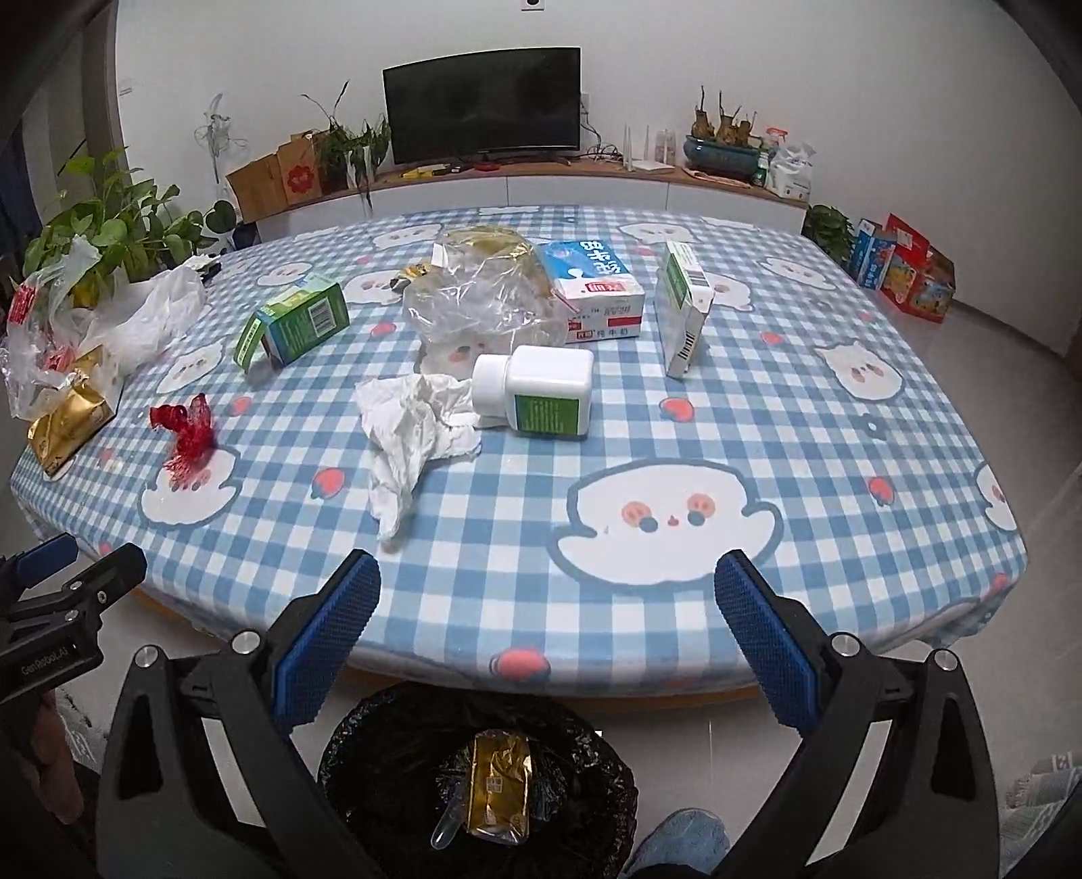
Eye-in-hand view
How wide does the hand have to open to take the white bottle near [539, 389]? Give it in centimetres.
It measures about 6.7 centimetres.
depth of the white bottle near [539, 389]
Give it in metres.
Roughly 0.224 metres.
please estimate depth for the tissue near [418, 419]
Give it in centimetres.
The tissue near [418, 419] sits about 22.3 centimetres away.
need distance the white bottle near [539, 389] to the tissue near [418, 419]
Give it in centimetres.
Straight line: 6.9 centimetres.
